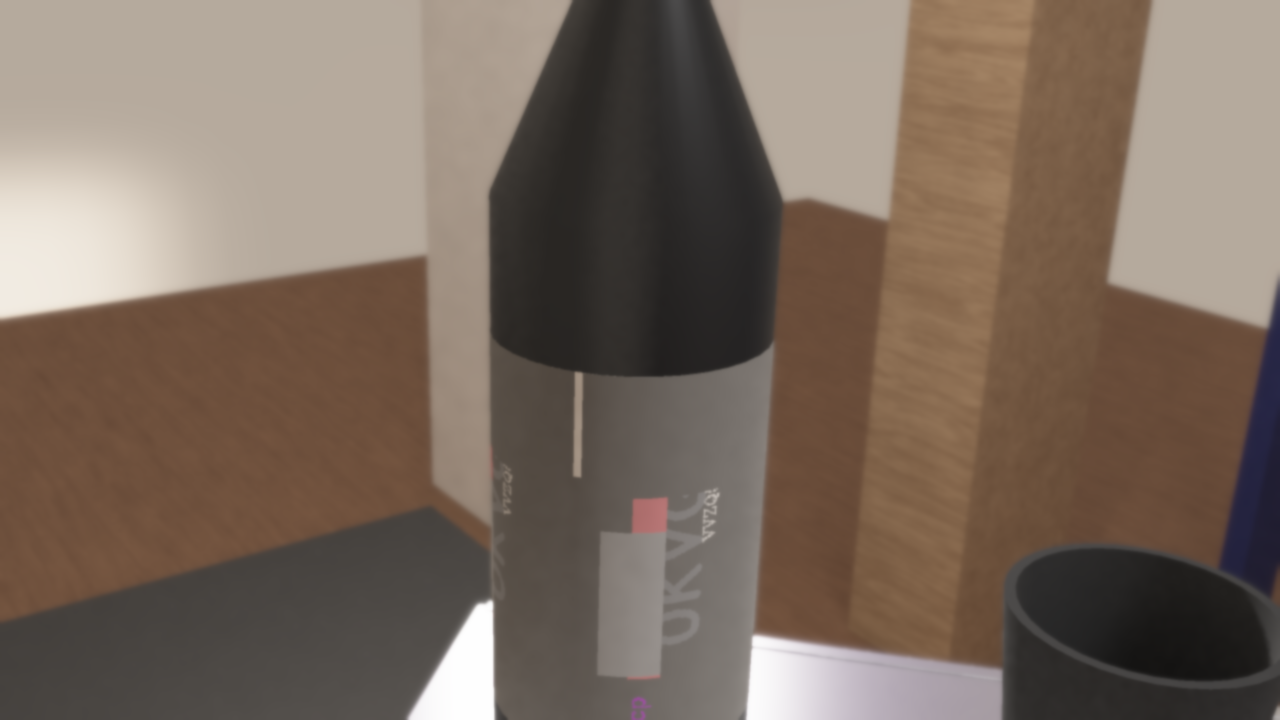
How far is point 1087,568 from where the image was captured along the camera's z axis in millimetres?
357

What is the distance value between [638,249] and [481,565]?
3.234ft

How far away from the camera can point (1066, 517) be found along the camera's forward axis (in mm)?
2620

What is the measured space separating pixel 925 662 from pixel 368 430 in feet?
10.826

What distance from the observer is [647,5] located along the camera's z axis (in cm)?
30.2

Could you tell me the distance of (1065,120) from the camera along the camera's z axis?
7.328ft

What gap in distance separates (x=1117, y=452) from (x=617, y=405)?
142.88 inches

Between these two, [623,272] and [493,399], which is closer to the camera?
[623,272]

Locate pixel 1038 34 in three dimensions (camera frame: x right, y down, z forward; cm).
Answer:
(65.2, -53.3, 212.3)

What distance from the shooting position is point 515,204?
31.2 centimetres

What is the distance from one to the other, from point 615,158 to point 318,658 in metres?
0.885

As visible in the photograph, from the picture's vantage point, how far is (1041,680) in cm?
31.4

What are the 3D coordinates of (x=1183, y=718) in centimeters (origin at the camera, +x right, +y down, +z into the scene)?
(12.4, 8.2, 29.7)

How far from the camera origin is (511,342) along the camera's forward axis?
12.76 inches

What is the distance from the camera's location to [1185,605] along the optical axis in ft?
1.151

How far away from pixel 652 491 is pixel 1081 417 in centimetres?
238.4

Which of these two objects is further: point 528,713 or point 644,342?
point 528,713

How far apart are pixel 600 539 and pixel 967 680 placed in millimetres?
196

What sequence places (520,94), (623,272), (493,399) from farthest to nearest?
(520,94) > (493,399) > (623,272)

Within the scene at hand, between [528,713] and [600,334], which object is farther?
[528,713]

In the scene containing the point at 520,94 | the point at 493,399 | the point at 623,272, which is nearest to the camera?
the point at 623,272

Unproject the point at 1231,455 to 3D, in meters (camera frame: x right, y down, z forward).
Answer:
(1.676, 0.271, 3.676)

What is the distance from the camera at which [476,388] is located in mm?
3047
